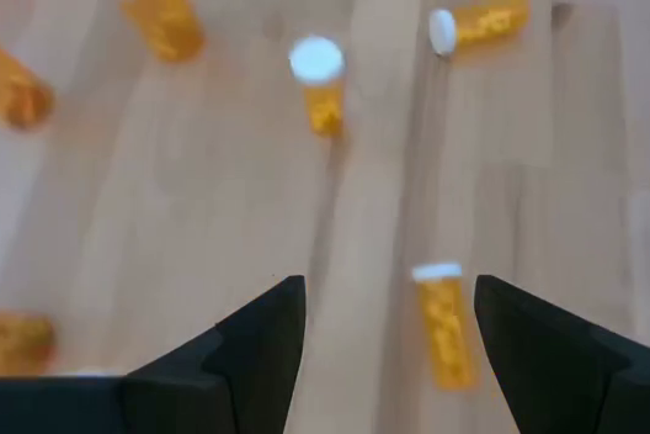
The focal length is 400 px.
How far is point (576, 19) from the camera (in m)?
0.279
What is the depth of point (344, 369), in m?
0.220
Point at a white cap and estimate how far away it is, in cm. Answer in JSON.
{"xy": [316, 54], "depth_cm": 20.4}
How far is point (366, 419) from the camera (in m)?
0.213
